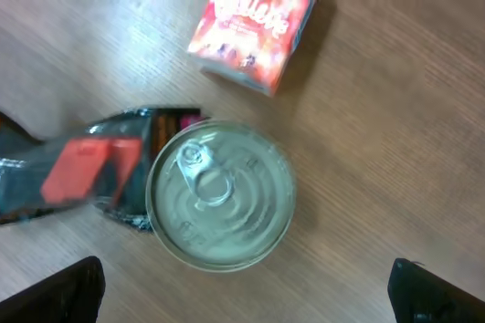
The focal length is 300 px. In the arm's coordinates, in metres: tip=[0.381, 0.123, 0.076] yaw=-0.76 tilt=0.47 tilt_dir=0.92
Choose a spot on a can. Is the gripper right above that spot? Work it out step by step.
Can: pixel (222, 183)
Where the gripper would land: (252, 235)
Offset right in the picture ~ -0.015 m
Offset up in the picture ~ 0.026 m
Picture right, in the arm's axes = (cos(yaw), sin(yaw)) = (cos(-0.76), sin(-0.76)) = (0.725, -0.689)
Picture up, in the arm's axes = (-sin(yaw), cos(yaw)) = (0.689, 0.725)
Move = offset right * picture right + offset up * picture up = -0.015 * (0.725, -0.689) + 0.026 * (0.689, 0.725) = (0.007, 0.029) m
Target = tip + move = (0.381, 0.123) + (0.007, 0.029) = (0.388, 0.152) m
Length of the move = sqrt(0.007**2 + 0.029**2) = 0.030 m
Lined up (within 0.02 m)? 0.030 >= 0.02, so no
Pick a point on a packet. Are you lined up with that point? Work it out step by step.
Packet: pixel (247, 33)
Where the gripper would land: (252, 235)
Offset right in the picture ~ -0.002 m
Offset up in the picture ~ 0.104 m
Picture right, in the arm's axes = (cos(yaw), sin(yaw)) = (cos(-0.76), sin(-0.76)) = (0.725, -0.689)
Picture up, in the arm's axes = (-sin(yaw), cos(yaw)) = (0.689, 0.725)
Move = offset right * picture right + offset up * picture up = -0.002 * (0.725, -0.689) + 0.104 * (0.689, 0.725) = (0.070, 0.077) m
Target = tip + move = (0.381, 0.123) + (0.070, 0.077) = (0.451, 0.200) m
Length of the move = sqrt(0.070**2 + 0.077**2) = 0.104 m
Lined up (within 0.02 m)? 0.104 >= 0.02, so no
